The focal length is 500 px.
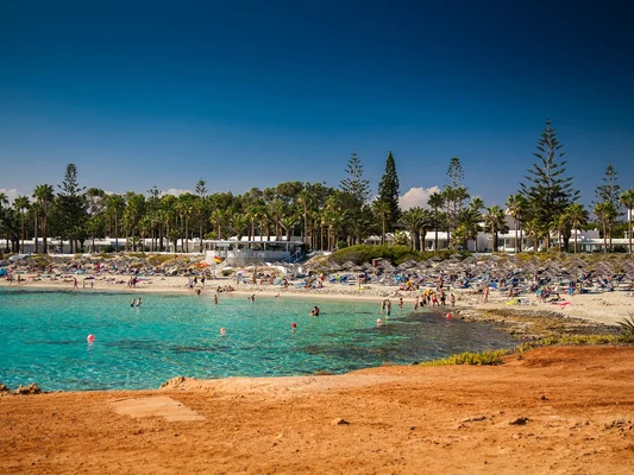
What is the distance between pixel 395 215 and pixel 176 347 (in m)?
61.0

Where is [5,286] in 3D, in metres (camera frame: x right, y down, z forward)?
(-32.13, 5.10, 51.43)

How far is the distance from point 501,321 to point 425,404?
20.9 m

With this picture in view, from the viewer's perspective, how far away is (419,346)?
22380 millimetres

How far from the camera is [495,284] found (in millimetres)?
43424

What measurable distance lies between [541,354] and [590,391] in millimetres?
6086

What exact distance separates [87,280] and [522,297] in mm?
44647

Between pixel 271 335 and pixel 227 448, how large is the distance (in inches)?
707

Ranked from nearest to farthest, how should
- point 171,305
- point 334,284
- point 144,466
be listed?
1. point 144,466
2. point 171,305
3. point 334,284

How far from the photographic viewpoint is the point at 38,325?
27.7 metres

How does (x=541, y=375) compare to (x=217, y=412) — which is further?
(x=541, y=375)

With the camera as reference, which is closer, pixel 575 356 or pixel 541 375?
pixel 541 375

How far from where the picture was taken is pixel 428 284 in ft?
159

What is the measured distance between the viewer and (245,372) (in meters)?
17.0

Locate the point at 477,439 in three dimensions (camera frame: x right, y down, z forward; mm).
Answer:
(2479, 3132, 7709)

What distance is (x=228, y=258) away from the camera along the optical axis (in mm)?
61112

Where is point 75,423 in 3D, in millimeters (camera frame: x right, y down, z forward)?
(-4137, 3191, 8549)

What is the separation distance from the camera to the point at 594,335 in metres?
22.0

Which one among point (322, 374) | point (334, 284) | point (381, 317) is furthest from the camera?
point (334, 284)

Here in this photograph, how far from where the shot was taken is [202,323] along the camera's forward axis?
29.4m

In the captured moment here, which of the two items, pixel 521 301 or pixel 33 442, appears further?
pixel 521 301

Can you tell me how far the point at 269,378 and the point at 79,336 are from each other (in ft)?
48.2

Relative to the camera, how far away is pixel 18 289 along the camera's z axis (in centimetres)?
4924
